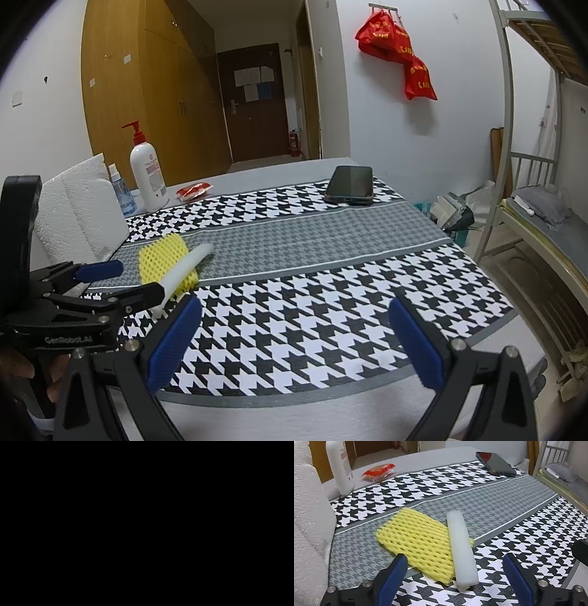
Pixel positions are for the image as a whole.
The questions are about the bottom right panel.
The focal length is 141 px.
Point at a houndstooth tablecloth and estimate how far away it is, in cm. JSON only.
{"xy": [499, 499], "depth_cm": 25.3}
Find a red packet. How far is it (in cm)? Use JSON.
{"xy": [378, 471], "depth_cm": 27.8}
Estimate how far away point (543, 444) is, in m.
0.950
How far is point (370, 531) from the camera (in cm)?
17.9
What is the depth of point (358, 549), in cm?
15.4
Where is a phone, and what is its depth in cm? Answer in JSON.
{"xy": [496, 463], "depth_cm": 36.4}
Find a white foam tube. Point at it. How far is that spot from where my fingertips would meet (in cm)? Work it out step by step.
Where the fingertips would meet: at (454, 553), depth ≈ 13.1 cm
White foam tube: at (461, 551), depth ≈ 14.3 cm
Ahead = object depth - fingertip depth = 14.3 - 13.1 = 1.2 cm
Right of the fingertips ≈ 0.8 cm
Down from the fingertips ≈ 0.2 cm
Straight-line distance = √(ahead² + right² + down²) = √(1.2² + 0.8² + 0.2²) = 1.5 cm
